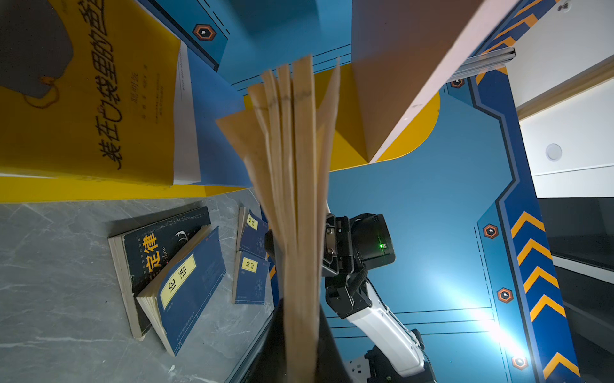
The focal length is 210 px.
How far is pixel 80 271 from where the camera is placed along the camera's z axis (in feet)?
0.907

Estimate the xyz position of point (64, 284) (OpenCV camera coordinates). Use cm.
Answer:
(-28.3, 11.0, 25.9)

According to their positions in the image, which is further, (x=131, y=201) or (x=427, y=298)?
(x=427, y=298)

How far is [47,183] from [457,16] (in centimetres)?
39.8

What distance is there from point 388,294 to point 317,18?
82.8 cm

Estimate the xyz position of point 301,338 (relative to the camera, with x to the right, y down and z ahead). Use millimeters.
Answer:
(1, 43, 66)

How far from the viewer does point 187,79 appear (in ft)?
0.911

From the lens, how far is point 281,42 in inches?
20.51

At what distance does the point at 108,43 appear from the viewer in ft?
0.543

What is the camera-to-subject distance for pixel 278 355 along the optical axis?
6.3cm

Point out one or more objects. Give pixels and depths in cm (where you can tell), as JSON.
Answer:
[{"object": "pages", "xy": [299, 199]}, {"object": "navy book", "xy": [189, 285], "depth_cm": 40.6}, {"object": "yellow book", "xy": [83, 93], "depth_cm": 14.8}]

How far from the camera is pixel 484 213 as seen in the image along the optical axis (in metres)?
0.728

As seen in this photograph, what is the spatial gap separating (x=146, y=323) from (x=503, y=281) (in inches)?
38.91

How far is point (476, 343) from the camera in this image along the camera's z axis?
2.350ft

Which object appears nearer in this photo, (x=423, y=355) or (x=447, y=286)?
(x=423, y=355)

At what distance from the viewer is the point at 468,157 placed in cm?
74.5

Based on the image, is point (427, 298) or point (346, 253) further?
point (427, 298)

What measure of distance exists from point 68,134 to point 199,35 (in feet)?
1.399
